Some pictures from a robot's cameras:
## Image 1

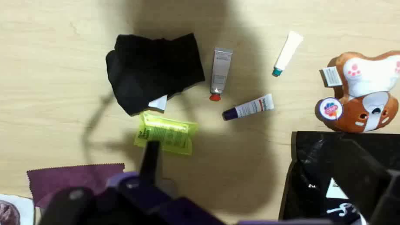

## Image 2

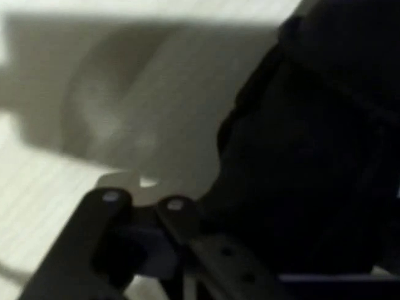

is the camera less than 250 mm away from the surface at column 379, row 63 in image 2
yes
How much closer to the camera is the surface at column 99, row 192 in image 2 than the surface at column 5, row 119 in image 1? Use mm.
380
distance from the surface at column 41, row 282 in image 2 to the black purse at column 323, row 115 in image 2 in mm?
81
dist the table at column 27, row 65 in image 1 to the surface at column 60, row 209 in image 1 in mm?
458
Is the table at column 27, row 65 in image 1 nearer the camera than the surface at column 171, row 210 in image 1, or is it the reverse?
surface at column 171, row 210 in image 1
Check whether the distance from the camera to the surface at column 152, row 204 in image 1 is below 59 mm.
no
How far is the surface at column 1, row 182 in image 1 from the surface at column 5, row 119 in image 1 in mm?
121
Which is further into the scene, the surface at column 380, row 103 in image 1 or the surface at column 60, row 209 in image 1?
surface at column 380, row 103 in image 1
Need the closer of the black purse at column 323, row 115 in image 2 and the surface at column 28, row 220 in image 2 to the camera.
black purse at column 323, row 115 in image 2
